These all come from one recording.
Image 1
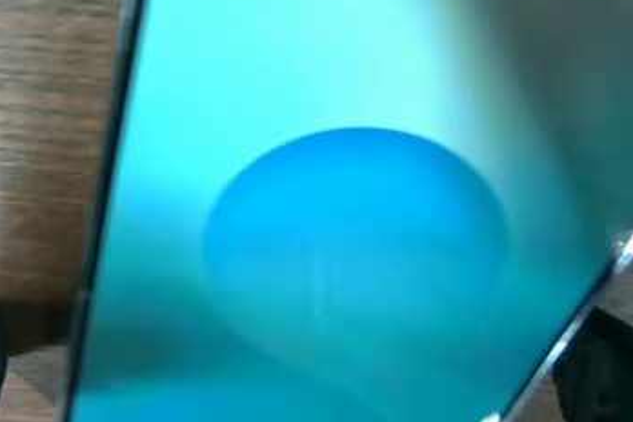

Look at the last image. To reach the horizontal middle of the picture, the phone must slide left.
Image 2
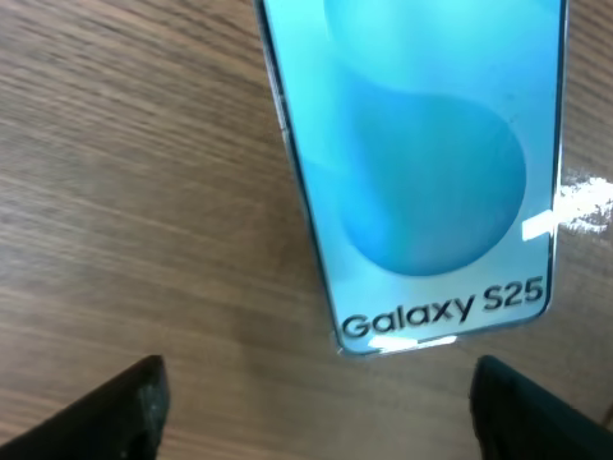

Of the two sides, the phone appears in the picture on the right.
